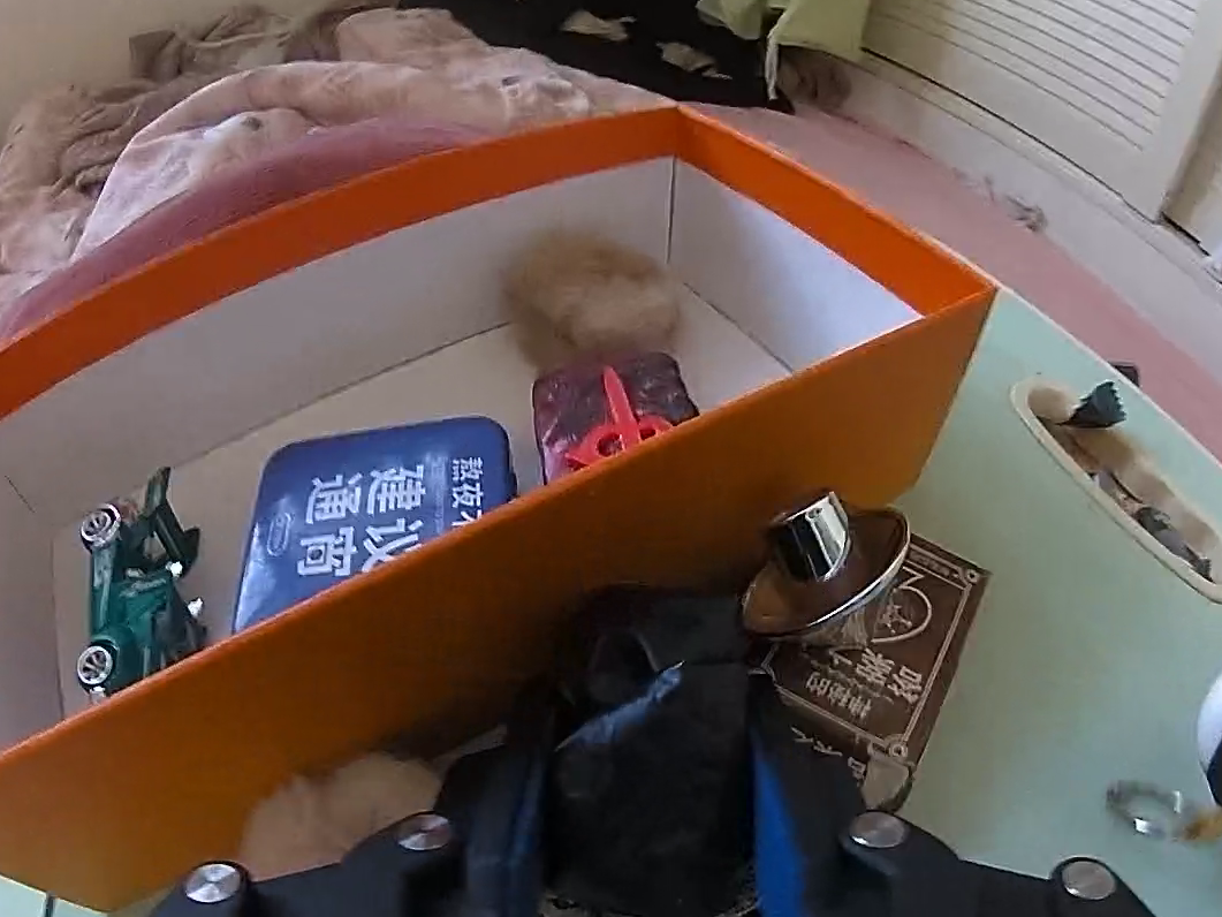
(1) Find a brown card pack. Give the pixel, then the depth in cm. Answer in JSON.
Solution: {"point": [888, 659], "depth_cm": 13.3}
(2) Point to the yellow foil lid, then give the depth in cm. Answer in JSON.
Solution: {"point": null, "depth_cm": null}
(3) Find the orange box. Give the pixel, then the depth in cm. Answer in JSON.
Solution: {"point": [370, 671], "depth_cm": 9.8}
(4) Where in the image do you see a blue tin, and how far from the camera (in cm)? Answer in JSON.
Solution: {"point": [381, 498], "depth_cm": 14.7}
